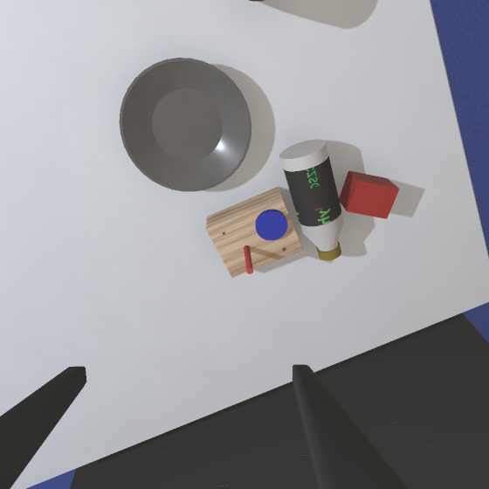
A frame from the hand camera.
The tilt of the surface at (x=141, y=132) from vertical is 54°.
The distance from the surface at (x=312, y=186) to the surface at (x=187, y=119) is 16.1 centimetres.
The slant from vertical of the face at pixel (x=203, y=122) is 90°.
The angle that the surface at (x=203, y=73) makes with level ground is 38°.
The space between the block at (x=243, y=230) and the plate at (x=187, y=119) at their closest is 4.1 centimetres.
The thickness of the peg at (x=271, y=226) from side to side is 3.9 centimetres.
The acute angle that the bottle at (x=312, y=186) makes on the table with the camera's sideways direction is 71°.
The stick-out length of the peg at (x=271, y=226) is 0.7 centimetres.
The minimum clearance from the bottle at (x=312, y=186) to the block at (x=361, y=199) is 0.4 centimetres.
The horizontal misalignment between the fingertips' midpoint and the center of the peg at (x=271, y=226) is 12.2 centimetres.
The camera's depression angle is 62°.
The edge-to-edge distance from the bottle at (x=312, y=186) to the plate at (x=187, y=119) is 3.7 centimetres.
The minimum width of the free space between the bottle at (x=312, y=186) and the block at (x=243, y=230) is 0.7 centimetres.
